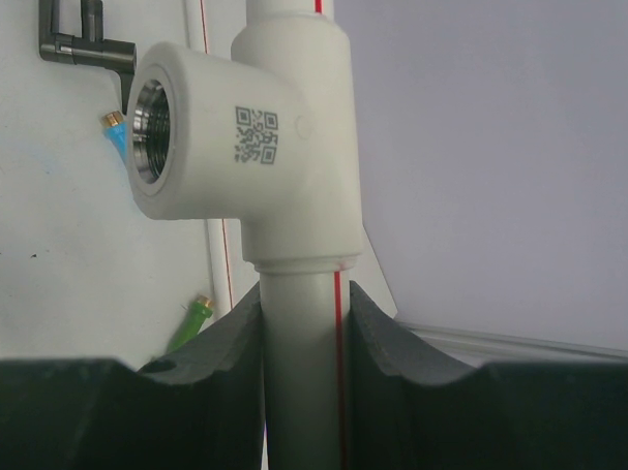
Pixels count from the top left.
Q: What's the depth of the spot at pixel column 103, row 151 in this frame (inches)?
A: 17.1 inches
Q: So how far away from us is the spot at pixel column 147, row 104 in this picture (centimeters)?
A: 9.4 centimeters
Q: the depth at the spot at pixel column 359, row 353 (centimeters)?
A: 9.2 centimeters
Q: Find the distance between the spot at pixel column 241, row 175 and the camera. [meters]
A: 0.089 meters
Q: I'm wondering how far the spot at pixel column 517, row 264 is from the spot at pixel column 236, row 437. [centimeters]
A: 61.4 centimeters
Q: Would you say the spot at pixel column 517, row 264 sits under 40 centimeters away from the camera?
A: No
